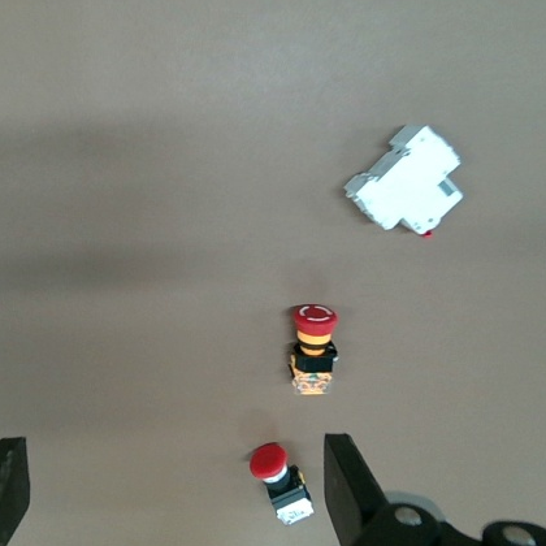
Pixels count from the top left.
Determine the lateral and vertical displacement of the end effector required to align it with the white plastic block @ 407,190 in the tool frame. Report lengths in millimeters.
Right by 170 mm / up by 88 mm

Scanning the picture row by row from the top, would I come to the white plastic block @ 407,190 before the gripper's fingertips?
Yes

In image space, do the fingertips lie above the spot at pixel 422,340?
No

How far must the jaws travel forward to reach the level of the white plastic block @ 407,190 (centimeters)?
24.5 cm

